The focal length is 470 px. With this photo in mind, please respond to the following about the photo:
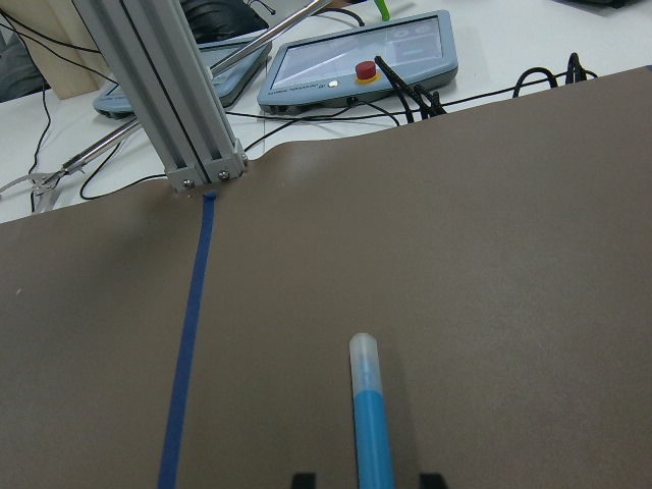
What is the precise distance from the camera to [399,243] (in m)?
0.327

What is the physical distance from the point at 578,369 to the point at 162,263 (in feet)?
0.960

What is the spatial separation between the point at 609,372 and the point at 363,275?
148mm

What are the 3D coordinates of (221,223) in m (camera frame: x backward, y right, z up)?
(-0.388, -0.086, 0.016)

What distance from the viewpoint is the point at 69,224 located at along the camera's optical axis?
44.1 centimetres

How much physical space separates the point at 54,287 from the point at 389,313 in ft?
0.901

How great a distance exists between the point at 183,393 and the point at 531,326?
0.204 m

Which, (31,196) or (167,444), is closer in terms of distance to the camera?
(167,444)

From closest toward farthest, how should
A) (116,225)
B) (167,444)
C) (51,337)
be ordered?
(167,444) < (51,337) < (116,225)

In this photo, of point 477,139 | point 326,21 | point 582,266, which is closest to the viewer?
point 582,266

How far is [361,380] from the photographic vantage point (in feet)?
0.811

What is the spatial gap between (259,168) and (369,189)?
4.36 inches

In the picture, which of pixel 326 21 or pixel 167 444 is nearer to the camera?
pixel 167 444

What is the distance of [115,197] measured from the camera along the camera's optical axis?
45.5 cm

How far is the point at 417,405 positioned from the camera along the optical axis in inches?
9.56

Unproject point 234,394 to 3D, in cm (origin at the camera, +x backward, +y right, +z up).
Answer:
(-27.1, -5.3, -8.8)

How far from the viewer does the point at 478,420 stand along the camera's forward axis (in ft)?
0.756

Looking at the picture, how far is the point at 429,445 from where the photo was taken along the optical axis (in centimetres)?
22.8

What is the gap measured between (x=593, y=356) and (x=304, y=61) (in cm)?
67.2

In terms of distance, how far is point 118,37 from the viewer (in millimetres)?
336

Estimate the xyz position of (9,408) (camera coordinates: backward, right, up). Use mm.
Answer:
(-302, -205, -107)

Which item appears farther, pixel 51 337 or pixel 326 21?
pixel 326 21

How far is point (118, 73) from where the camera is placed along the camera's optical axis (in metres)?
0.352
